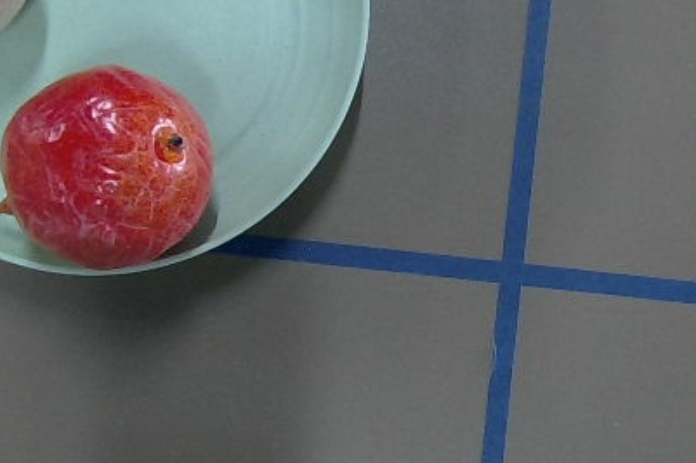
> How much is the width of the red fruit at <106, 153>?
7.8 centimeters
